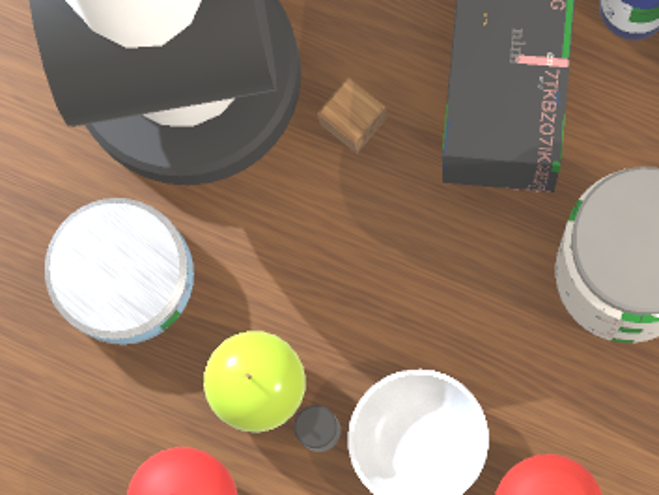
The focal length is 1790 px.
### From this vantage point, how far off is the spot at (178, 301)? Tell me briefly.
107.3 cm from the camera.

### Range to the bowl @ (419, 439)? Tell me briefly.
Approximately 107.5 cm.

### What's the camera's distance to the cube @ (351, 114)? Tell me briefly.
108.6 cm from the camera.

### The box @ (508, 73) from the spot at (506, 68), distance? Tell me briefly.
About 0.3 cm, straight-line.

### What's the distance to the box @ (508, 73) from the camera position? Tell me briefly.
The camera is 103.6 cm from the box @ (508, 73).

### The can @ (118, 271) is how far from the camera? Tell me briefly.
It's 107.4 cm away.

